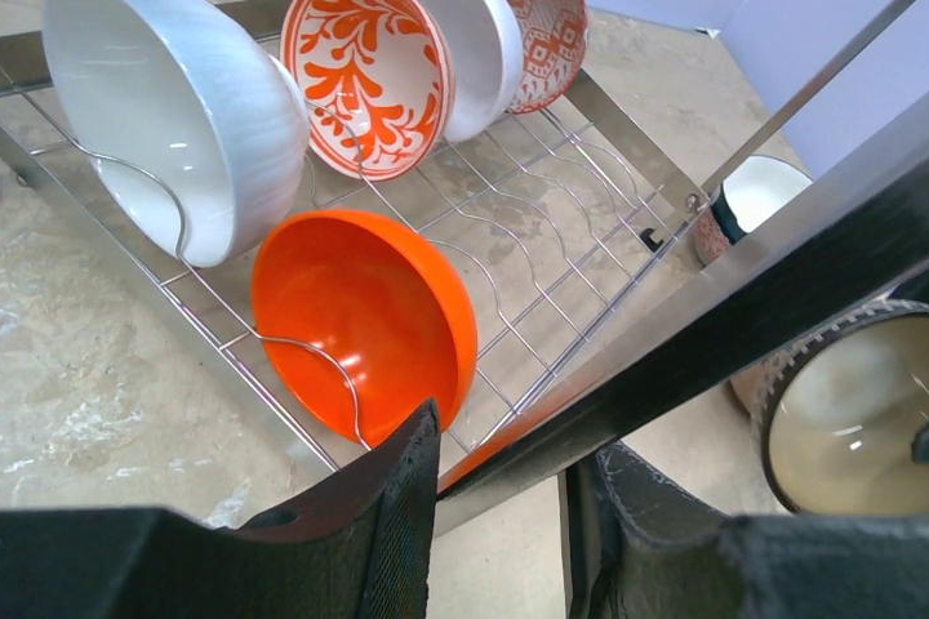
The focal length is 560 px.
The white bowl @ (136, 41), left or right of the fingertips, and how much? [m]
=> Probably 0.155 meters left.
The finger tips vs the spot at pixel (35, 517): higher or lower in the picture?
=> The finger tips are higher in the picture.
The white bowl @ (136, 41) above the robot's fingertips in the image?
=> Yes.
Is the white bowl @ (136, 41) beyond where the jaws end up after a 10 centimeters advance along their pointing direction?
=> Yes
